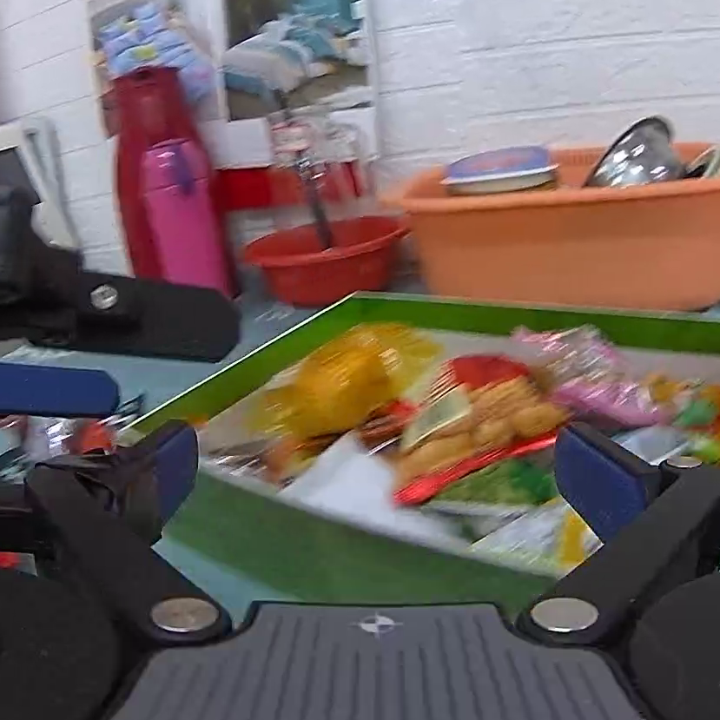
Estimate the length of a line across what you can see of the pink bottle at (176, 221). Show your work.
Real size ≈ 6.9 cm
Endpoints: (150, 226), (216, 214)
Apparent size = √((216 - 150)² + (226 - 214)²) = 67 px
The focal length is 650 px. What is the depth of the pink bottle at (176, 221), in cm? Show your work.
Distance from the camera = focal length · real size / apparent size = 650 · 6.9 / 67 = 66.9 cm
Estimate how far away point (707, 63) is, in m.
0.638
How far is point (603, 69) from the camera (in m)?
0.673
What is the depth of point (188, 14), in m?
0.753
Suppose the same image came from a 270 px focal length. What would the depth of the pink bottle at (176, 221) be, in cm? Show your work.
Distance from the camera = focal length · real size / apparent size = 270 · 6.9 / 67 = 27.8 cm
